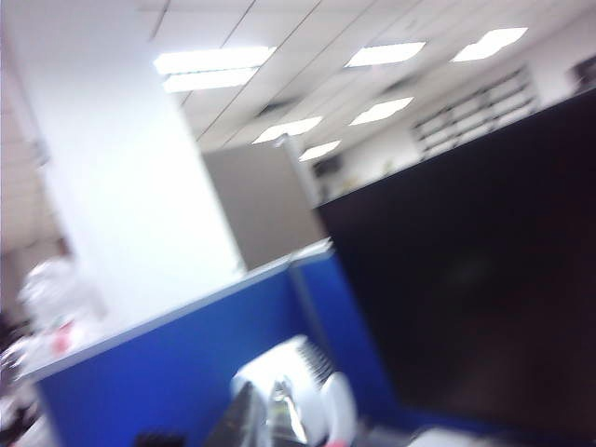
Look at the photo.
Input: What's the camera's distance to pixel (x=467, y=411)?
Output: 0.58 m
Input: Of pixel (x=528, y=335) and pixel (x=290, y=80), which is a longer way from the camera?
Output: pixel (x=290, y=80)
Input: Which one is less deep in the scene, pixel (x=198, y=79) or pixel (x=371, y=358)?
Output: pixel (x=371, y=358)
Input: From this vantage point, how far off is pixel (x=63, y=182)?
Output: 1.78 m
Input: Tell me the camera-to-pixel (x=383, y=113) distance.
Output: 6.64 m
